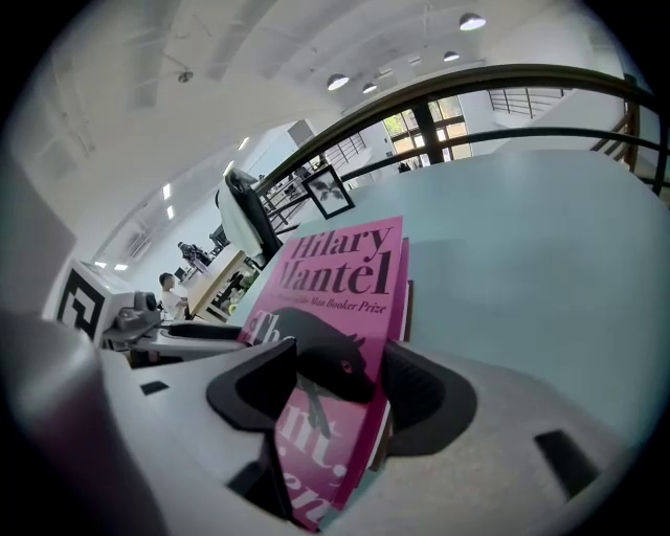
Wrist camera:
Input: How much farther from the viewer is the surface at (462, 222) than the pink cover @ (341, 273) in cm? Roughly is fine. Just the number.
Output: 10
Input: I'd like to know how much farther the surface at (406, 215) is than the surface at (364, 232) from where the camera is. Use cm. Roughly is fine. Just the number.
Output: 18
Input: Of the surface at (258, 207) and the surface at (311, 118), is the latter farther from the camera? Return a boolean.
Output: true
Input: How far is the surface at (252, 291) from where the picture was taken in cm? Roughly is fine. Just the number.
Output: 47
Input: Distance of the surface at (260, 264) from the lens in cm? Roughly is fine. Just the number.
Output: 92
Input: What's the distance between the pink cover @ (341, 273) and the surface at (260, 264) in cm? Roughly is fine. Just the number.
Output: 92
Input: How far is it from the surface at (364, 232) over to the surface at (462, 222) in cm? Roughly is fine. Just the number.
Output: 22
Input: Kindly provide the distance between the surface at (252, 291) and the surface at (311, 118). Use cm. Roughly is fine. Just the number.
Output: 605
